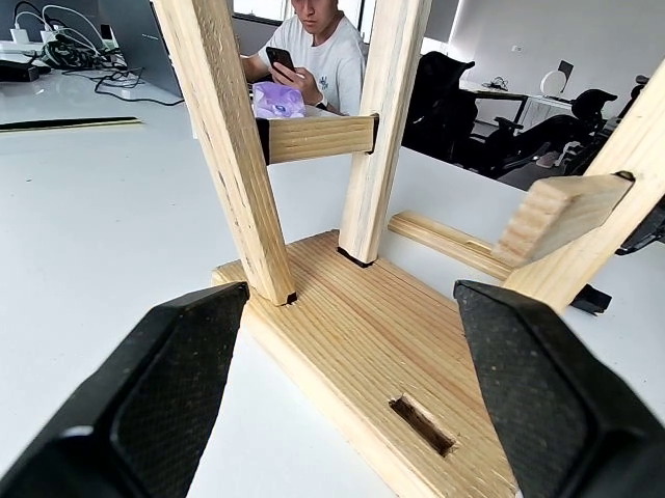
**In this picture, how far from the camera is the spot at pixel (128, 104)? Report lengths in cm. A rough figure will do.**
67

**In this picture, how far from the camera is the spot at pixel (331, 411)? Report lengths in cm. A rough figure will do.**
19

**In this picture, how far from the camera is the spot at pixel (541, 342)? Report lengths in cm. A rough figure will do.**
6

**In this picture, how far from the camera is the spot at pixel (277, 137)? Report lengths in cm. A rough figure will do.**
18

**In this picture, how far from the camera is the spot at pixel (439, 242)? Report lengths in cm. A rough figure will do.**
36

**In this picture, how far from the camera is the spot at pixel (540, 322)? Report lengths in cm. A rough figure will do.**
6

